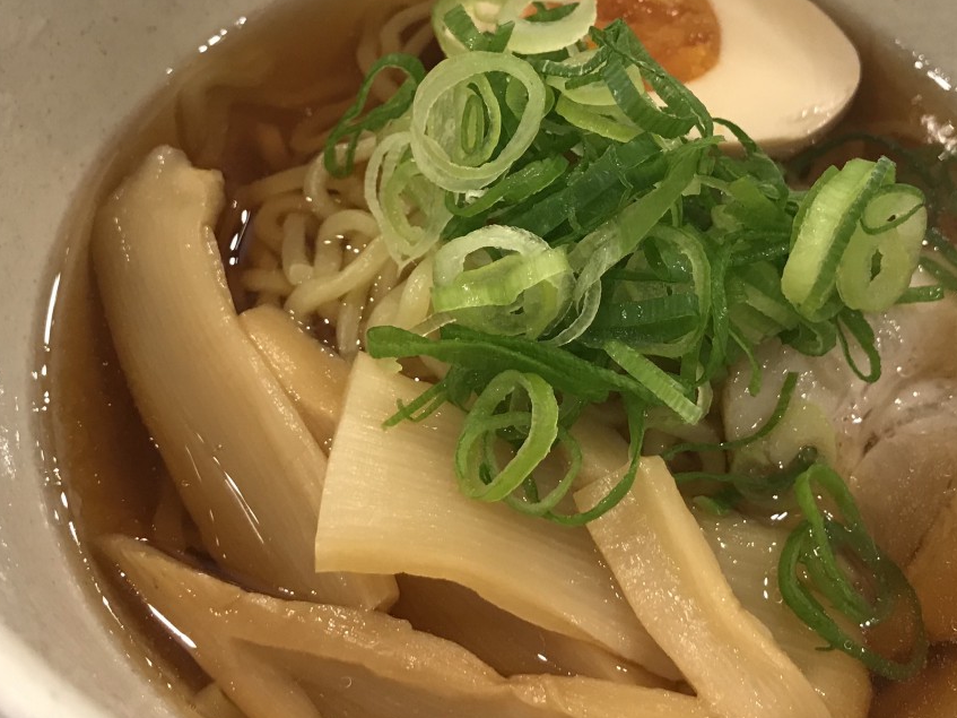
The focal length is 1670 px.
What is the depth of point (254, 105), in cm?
24.1
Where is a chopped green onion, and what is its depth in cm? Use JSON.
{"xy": [831, 227], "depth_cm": 19.0}
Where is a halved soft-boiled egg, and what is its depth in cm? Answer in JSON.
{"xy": [698, 19], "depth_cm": 23.4}
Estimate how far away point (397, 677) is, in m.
0.18
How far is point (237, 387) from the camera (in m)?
0.20
